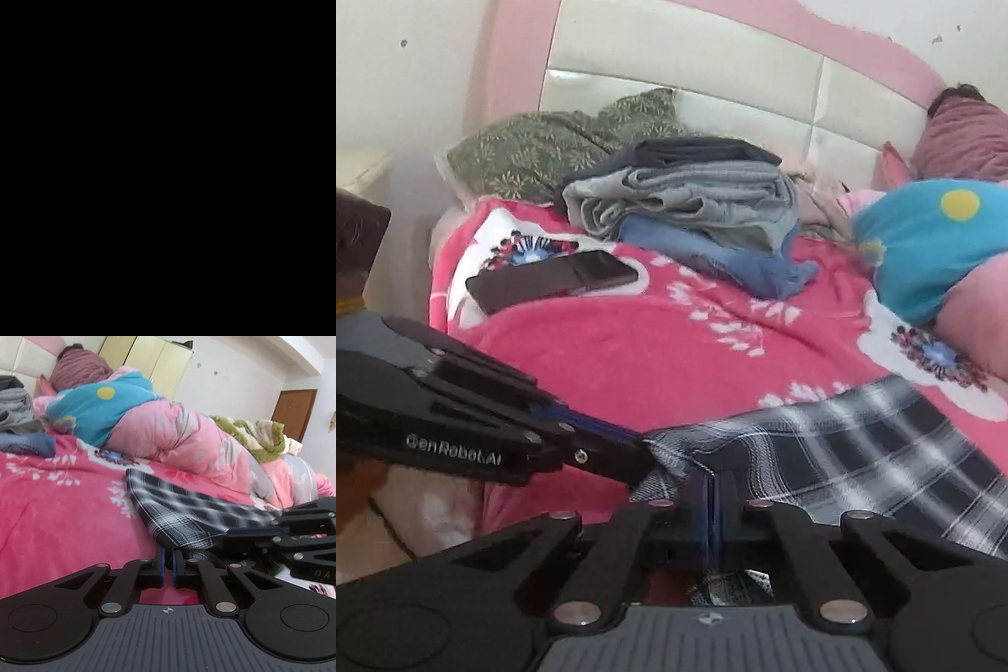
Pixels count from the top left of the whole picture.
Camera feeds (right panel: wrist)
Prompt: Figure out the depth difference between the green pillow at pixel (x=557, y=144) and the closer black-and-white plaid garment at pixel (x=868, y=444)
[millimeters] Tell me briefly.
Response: 378mm behind.

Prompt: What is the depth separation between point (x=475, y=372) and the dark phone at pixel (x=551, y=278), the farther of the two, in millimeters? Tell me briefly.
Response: By about 225mm.

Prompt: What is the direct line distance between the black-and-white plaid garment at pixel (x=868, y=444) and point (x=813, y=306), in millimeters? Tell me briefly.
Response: Around 266mm, point to point.

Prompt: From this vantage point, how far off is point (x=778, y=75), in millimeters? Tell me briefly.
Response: Looks like 920mm.

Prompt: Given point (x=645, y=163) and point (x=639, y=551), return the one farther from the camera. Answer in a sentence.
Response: It would be point (x=645, y=163).

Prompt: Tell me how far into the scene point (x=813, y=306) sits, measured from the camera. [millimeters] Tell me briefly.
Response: Maybe 518mm.

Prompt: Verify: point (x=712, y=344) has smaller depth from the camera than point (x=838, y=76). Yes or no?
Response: yes

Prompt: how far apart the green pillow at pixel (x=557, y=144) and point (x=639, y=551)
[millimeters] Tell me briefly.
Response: Just about 695mm.

